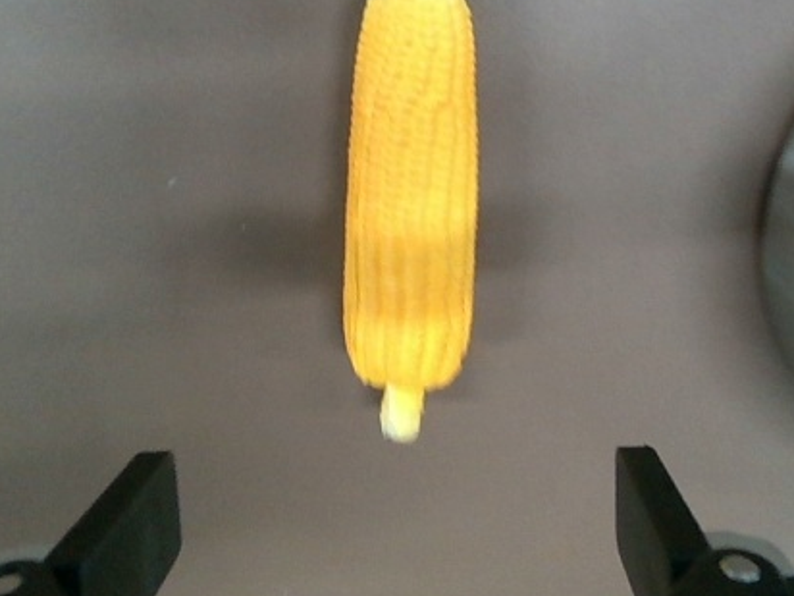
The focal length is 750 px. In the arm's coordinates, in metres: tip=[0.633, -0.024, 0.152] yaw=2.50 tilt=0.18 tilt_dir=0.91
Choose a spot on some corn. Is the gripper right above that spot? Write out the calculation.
Corn: pixel (411, 209)
Going straight down, the gripper lands at: (415, 267)
Error right in the image ≈ 0.000 m
Error up in the image ≈ 0.022 m
Image right, in the arm's axes = (cos(yaw), sin(yaw)) = (cos(2.50), sin(2.50)) = (-0.801, 0.598)
Image up, in the arm's axes = (-sin(yaw), cos(yaw)) = (-0.598, -0.801)
Move = error right * image right + error up * image up = 0.000 * (-0.801, 0.598) + 0.022 * (-0.598, -0.801) = (-0.013, -0.018) m
Target = tip + move = (0.633, -0.024) + (-0.013, -0.018) = (0.620, -0.042) m
Length of the move = sqrt((-0.013)^2 + (-0.018)^2) = 0.022 m
Lined up (within 0.02 m)? 0.022 >= 0.02, so no
